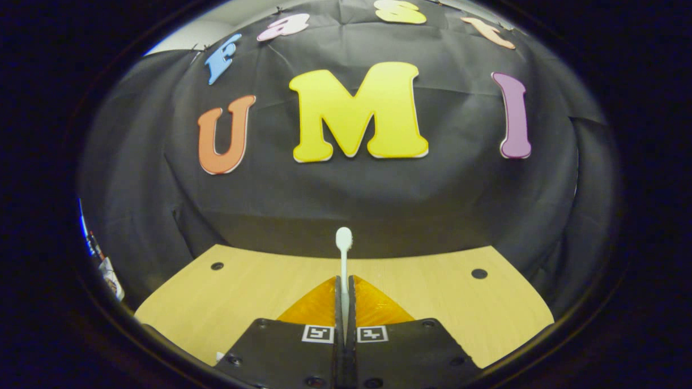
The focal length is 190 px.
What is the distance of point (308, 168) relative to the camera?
1.668 feet

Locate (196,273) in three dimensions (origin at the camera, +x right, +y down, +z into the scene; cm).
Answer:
(-51.8, 28.9, 42.4)

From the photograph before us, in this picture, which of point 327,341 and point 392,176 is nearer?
point 327,341

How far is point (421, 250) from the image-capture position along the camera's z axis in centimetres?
53.0

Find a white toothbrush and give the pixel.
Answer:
(344,255)

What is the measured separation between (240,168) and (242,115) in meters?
0.211

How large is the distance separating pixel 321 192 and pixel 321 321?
45.1cm

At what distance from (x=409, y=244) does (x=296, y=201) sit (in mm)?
371

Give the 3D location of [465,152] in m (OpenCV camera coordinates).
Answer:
(0.319, -0.136, 0.417)

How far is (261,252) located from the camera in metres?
0.599

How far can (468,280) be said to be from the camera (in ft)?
1.217

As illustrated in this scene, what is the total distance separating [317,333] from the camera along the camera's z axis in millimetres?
61

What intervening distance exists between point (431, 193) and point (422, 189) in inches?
1.12

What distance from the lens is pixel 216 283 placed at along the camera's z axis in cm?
39.1

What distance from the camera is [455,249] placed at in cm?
51.9

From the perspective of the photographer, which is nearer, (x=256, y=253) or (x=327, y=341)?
(x=327, y=341)

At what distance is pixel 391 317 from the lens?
0.259ft

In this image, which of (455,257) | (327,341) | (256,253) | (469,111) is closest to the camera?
(327,341)
